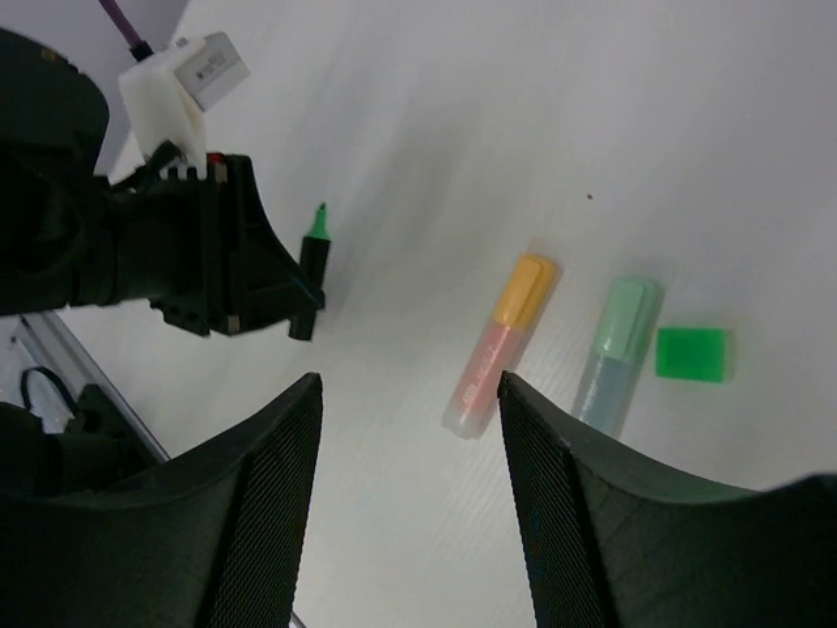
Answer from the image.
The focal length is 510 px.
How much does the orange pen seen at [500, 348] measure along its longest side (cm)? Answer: roughly 11.8 centimetres
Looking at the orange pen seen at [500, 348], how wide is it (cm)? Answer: roughly 2.6 centimetres
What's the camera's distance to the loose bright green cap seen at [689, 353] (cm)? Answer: roughly 25.4 centimetres
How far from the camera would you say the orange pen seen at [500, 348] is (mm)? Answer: roughly 304 millimetres
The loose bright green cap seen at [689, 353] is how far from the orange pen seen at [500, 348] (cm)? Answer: roughly 10.0 centimetres
